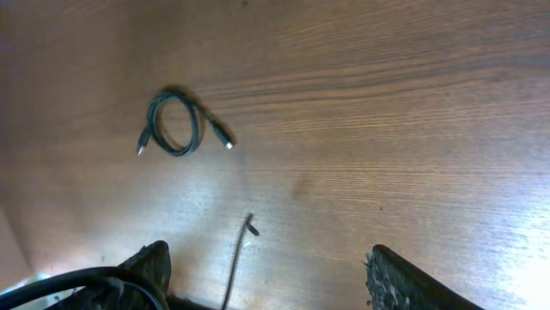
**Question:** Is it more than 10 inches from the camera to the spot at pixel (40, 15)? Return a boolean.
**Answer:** True

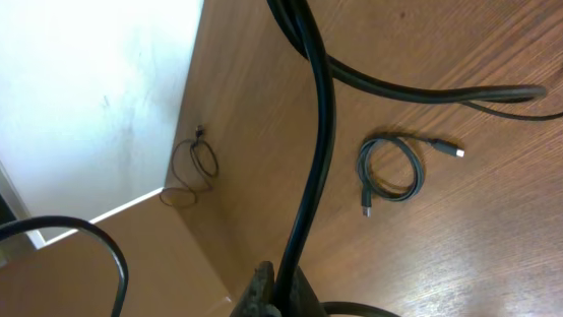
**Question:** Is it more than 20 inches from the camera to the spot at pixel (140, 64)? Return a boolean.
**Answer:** True

